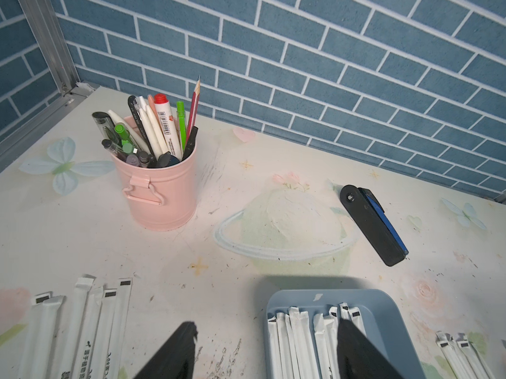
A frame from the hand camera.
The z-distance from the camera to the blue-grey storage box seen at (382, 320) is 30.2 cm.
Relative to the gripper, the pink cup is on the left.
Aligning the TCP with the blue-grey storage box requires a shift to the right.
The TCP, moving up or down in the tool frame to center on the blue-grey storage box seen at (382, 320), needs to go 18.8 cm down.
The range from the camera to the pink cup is 24.6 cm.
